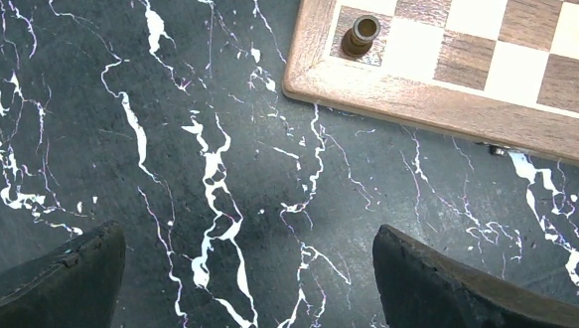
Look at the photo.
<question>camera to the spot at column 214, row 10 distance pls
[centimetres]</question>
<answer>27.9</answer>
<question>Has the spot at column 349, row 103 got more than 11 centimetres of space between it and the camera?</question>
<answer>Yes.</answer>
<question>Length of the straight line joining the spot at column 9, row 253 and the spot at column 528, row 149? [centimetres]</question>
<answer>33.8</answer>
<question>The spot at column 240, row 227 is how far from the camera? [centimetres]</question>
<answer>28.0</answer>
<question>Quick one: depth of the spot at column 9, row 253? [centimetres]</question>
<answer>27.5</answer>
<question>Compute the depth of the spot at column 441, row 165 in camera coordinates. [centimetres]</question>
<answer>28.4</answer>
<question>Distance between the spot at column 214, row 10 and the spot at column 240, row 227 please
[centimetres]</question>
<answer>14.2</answer>
